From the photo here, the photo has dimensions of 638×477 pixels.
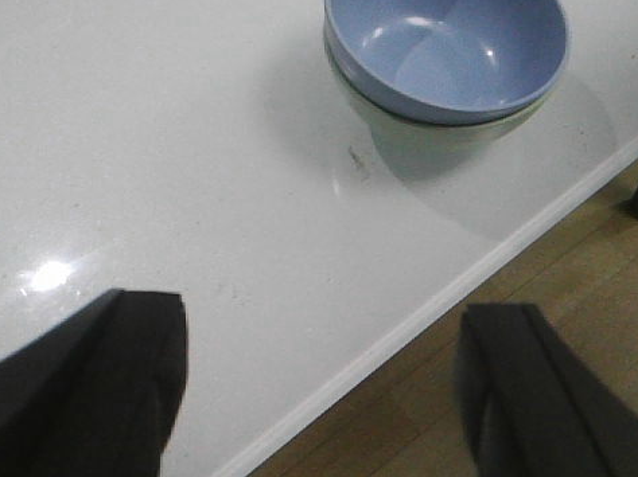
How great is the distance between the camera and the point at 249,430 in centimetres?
32.3

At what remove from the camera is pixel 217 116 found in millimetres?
400

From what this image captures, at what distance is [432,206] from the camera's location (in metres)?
0.37

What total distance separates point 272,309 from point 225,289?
0.091 feet

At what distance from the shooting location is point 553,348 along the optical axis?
0.318 feet

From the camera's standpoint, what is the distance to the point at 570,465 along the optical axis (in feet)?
0.26

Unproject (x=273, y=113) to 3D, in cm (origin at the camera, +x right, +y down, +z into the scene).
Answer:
(-2.8, -7.7, 40.0)

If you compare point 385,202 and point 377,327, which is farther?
point 385,202

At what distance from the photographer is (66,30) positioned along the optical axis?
43.5 cm

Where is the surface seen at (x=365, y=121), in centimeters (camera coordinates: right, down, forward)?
(2.5, -6.4, 35.7)

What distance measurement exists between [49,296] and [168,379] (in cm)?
27.7

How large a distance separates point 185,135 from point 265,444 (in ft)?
0.60

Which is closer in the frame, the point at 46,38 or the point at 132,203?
the point at 132,203

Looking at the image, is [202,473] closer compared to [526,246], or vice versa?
[202,473]

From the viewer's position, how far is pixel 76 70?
42.0 centimetres

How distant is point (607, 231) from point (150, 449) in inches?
47.78

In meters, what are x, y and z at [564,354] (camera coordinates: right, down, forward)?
(0.035, 0.016, 0.096)

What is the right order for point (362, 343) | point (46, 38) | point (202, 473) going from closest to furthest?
point (202, 473) < point (362, 343) < point (46, 38)

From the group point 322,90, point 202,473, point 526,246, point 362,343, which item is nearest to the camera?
point 202,473

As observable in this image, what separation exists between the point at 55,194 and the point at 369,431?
30.78 inches

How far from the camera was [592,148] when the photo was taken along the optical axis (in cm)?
38.3

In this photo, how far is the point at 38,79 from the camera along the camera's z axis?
41.8cm
